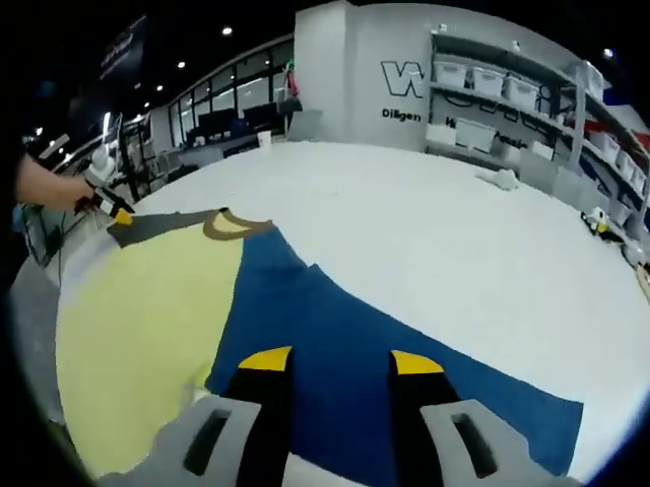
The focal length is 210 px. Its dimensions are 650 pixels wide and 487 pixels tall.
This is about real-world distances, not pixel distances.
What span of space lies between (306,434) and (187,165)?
312.8 cm

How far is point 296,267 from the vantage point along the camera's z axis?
215mm

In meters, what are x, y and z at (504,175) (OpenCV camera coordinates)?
(0.511, -0.242, 0.478)

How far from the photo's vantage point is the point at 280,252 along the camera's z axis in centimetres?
24.0

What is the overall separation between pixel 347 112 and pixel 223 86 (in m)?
3.51

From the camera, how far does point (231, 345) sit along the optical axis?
0.472ft

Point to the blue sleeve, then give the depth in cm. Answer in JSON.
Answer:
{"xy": [371, 340], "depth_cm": 15.5}

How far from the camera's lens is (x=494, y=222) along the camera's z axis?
31.0 centimetres

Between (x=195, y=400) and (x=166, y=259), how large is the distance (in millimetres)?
219

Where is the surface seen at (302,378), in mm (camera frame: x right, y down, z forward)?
(-24, 86, 130)

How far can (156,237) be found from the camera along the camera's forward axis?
0.29m

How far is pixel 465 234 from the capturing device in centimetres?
27.7

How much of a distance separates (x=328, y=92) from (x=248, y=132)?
108.0 cm

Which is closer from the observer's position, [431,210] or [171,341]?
[171,341]

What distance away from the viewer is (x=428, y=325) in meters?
0.16

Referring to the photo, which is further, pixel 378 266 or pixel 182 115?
pixel 182 115

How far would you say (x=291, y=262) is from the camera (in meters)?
0.22

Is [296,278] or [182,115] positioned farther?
[182,115]

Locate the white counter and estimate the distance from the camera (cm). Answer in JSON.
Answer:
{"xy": [457, 244], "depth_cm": 25.8}
